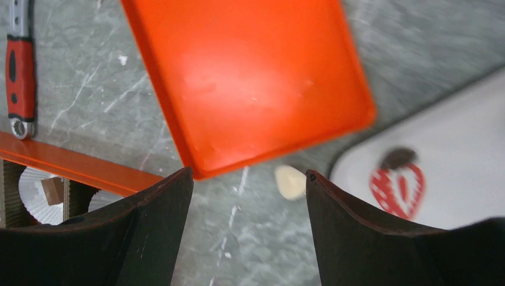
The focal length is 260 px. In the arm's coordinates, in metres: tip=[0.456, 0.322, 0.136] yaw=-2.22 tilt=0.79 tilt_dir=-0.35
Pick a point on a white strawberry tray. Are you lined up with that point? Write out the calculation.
White strawberry tray: at (442, 192)
Where the gripper would land if lowered straight down: (285, 146)
Offset right in the image ≈ 0.144 m
Offset up in the image ≈ -0.036 m
Image right, in the arm's axes = (cos(yaw), sin(yaw)) = (cos(-2.22), sin(-2.22)) = (-0.605, -0.797)
Image up, in the arm's axes = (-sin(yaw), cos(yaw)) = (0.797, -0.605)
Move = offset right × image right + offset up × image up = 0.144 × (-0.605, -0.797) + (-0.036) × (0.797, -0.605) = (-0.116, -0.093) m
Goal = tip + move = (0.456, 0.322) + (-0.116, -0.093) = (0.340, 0.229) m
Distance to move = √((-0.116)² + (-0.093)²) = 0.149 m
Lined up (within 0.02 m)? 0.149 ≥ 0.02, so no
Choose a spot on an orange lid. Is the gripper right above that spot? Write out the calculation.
Orange lid: at (255, 71)
Where the gripper would land if lowered straight down: (285, 146)
Offset right in the image ≈ -0.032 m
Offset up in the image ≈ 0.076 m
Image right, in the arm's axes = (cos(yaw), sin(yaw)) = (cos(-2.22), sin(-2.22)) = (-0.605, -0.797)
Image up, in the arm's axes = (-sin(yaw), cos(yaw)) = (0.797, -0.605)
Move = offset right × image right + offset up × image up = -0.032 × (-0.605, -0.797) + 0.076 × (0.797, -0.605) = (0.080, -0.020) m
Goal = tip + move = (0.456, 0.322) + (0.080, -0.020) = (0.536, 0.302) m
Distance to move = √(0.080² + (-0.020)²) = 0.082 m
Lined up (within 0.02 m)? 0.082 ≥ 0.02, so no
